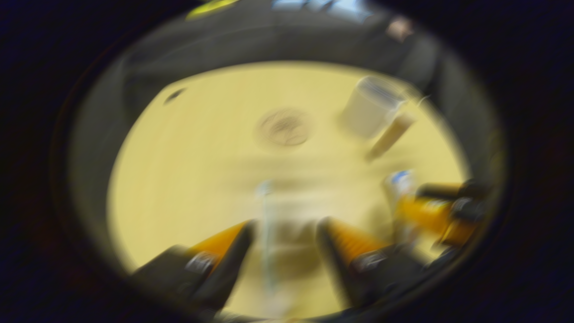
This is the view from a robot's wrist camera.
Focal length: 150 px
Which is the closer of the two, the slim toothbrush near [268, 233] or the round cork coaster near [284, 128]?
Of the two, the slim toothbrush near [268, 233] and the round cork coaster near [284, 128], the one nearest the camera is the slim toothbrush.
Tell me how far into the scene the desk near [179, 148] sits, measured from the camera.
The desk near [179, 148] sits 9.5 inches from the camera.
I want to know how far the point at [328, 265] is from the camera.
From the lens, the point at [328, 265] is about 6.0 inches away.
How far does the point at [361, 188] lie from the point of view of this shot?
The scene depth at the point at [361, 188] is 8.2 inches.
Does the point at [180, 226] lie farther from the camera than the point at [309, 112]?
no
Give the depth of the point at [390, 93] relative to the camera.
The point at [390, 93] sits 7.1 inches from the camera.
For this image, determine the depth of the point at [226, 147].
Looking through the camera, the point at [226, 147] is about 9.6 inches away.
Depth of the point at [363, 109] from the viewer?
The distance between the lens and the point at [363, 109] is 7.8 inches.
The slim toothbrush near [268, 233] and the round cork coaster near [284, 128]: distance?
Straight-line distance, the slim toothbrush near [268, 233] to the round cork coaster near [284, 128]: 8.1 inches.
